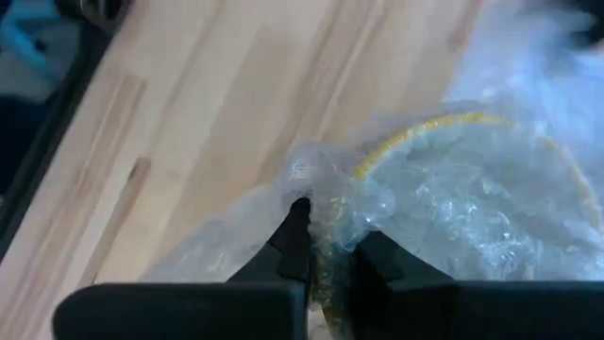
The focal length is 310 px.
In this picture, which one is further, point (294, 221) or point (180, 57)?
point (180, 57)

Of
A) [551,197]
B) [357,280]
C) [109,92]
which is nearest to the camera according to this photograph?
[357,280]

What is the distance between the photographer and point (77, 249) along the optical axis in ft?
0.828

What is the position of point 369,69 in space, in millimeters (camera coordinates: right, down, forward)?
(63, -95, 284)

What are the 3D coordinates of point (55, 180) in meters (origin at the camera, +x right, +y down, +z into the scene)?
(-0.204, 0.008, 0.249)

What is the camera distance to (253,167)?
27.3cm

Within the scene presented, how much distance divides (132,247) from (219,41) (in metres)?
0.194

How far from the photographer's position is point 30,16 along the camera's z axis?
24.2cm

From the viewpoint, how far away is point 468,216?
96mm

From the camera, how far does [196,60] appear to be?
26.6 cm

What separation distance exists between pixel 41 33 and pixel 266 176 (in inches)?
8.45

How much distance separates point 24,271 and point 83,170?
9.4 centimetres

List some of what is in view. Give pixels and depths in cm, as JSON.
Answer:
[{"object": "mug", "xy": [472, 189], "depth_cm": 9.6}]

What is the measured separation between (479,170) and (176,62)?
9.97 inches

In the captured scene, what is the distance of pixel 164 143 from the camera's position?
262 mm

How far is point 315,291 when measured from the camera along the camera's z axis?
7.6 cm

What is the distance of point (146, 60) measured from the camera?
25.9 centimetres

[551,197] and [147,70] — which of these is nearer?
[551,197]
